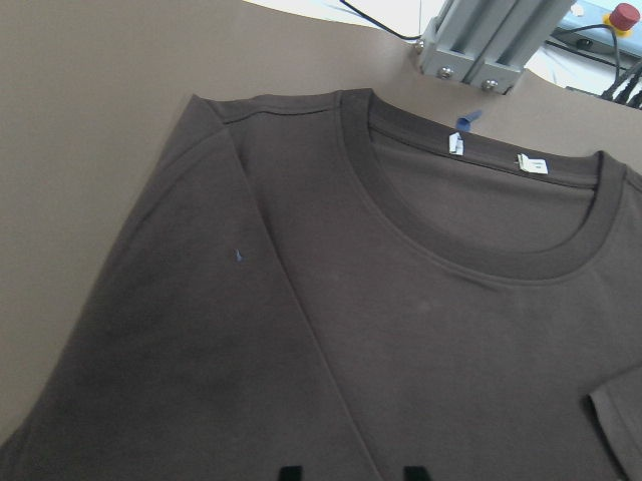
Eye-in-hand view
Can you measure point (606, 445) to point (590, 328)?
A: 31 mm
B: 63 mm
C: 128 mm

B

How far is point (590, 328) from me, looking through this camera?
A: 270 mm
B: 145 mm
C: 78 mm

A

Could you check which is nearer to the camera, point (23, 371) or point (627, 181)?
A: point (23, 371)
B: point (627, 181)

A

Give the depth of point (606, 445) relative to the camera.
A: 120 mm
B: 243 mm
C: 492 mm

B

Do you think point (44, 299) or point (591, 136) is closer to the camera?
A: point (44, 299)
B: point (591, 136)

A

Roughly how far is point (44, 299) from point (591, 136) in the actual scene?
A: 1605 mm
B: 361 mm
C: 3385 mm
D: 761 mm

B

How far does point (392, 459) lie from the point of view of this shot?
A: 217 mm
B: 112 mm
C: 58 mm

A

